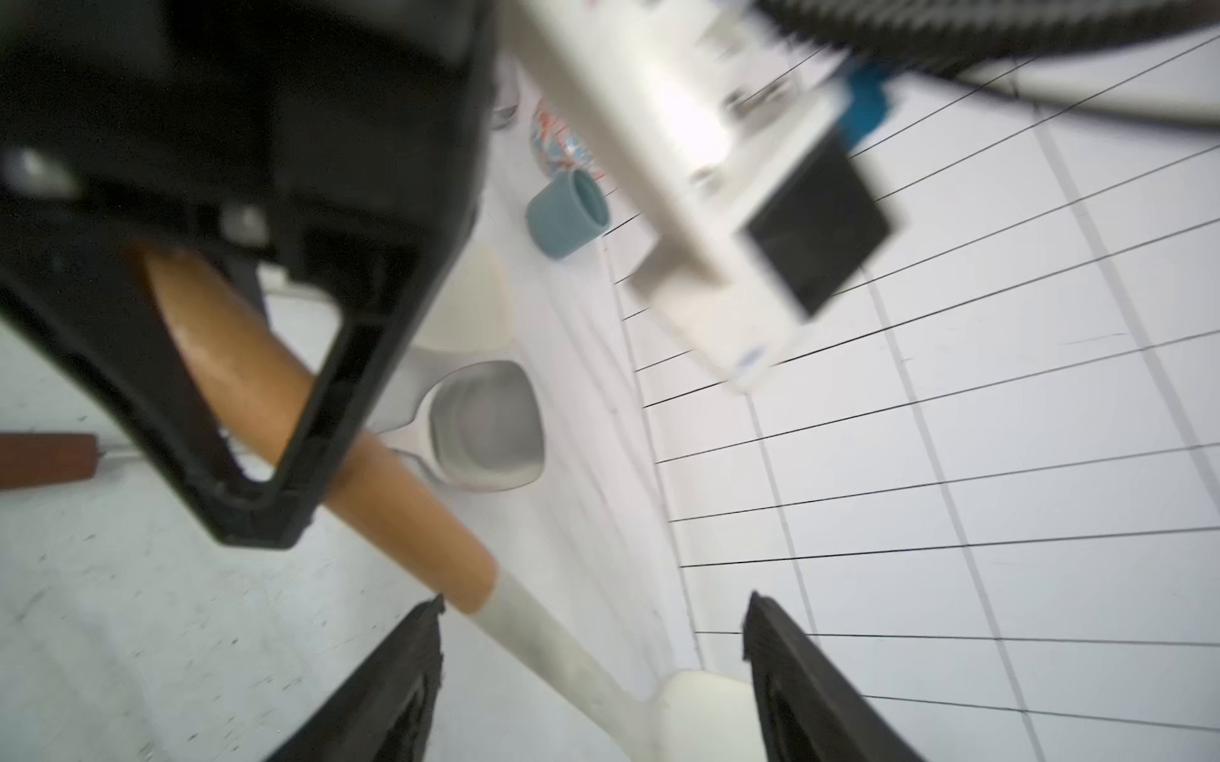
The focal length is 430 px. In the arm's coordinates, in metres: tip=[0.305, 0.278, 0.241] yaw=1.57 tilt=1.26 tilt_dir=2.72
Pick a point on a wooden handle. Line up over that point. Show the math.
Wooden handle: at (251, 379)
Where the gripper would land: (240, 655)
Gap right in the picture ~ -0.072 m, ignoring height (the point only appears right of the landing spot because of the viewpoint)
Gap up in the picture ~ 0.034 m
Picture right, in the arm's axes = (cos(yaw), sin(yaw)) = (cos(1.57), sin(1.57)) = (0.001, 1.000)
Picture up, in the arm's axes = (-sin(yaw), cos(yaw)) = (-1.000, 0.001)
Move = gap right * picture right + gap up * picture up = -0.072 * (0.001, 1.000) + 0.034 * (-1.000, 0.001) = (-0.034, -0.072) m
Target = tip + move = (0.305, 0.278) + (-0.034, -0.072) = (0.271, 0.206) m
Length of the move = sqrt((-0.034)**2 + (-0.072)**2) = 0.080 m
Lined up to begin with (within 0.02 m)? 0.080 >= 0.02, so no
